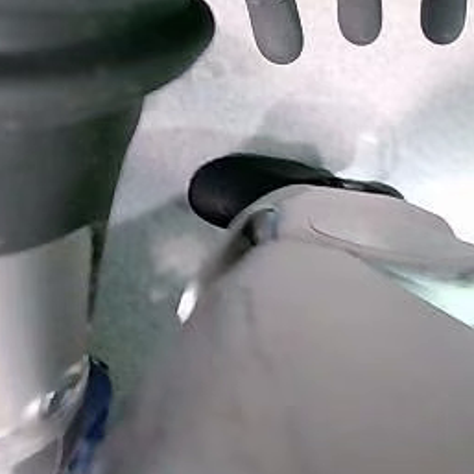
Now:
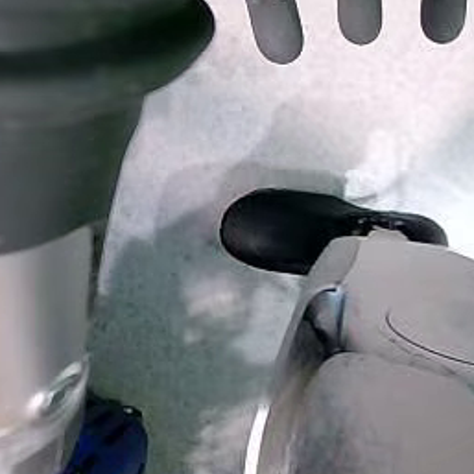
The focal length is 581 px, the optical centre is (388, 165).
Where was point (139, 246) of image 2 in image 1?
hidden
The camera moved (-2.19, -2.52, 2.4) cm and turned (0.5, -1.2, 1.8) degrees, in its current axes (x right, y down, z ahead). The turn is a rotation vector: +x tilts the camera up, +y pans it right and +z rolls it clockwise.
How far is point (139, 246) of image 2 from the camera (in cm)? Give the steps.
Same point in image 1: hidden, so can't triangulate
Depth by eye ≈ 52.3 cm
